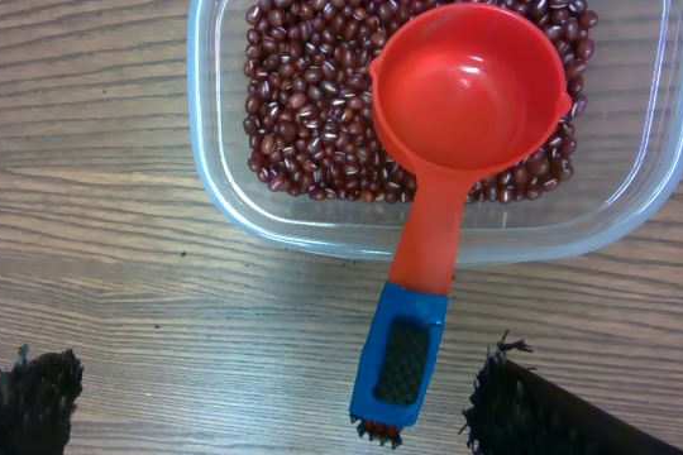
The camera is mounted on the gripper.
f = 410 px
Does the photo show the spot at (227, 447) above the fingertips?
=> no
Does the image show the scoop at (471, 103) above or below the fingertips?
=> above
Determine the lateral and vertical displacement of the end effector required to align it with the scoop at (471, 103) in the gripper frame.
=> right 7.3 centimeters and up 4.9 centimeters
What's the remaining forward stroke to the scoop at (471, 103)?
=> 9.3 centimeters
